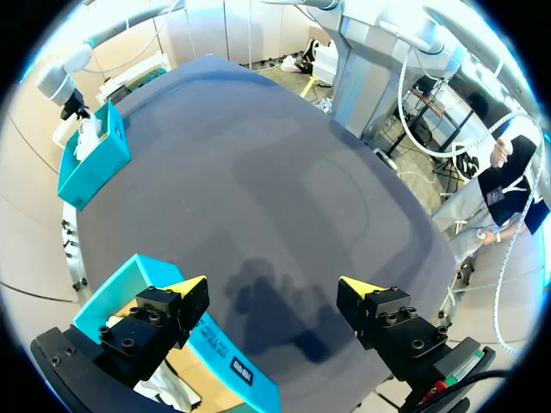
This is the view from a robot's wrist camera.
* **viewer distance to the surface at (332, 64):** 1.688 metres.
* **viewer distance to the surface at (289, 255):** 0.380 metres.
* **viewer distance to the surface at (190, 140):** 0.491 metres.
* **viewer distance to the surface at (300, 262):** 0.375 metres.
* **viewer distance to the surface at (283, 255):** 0.380 metres.
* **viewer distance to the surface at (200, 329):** 0.239 metres.
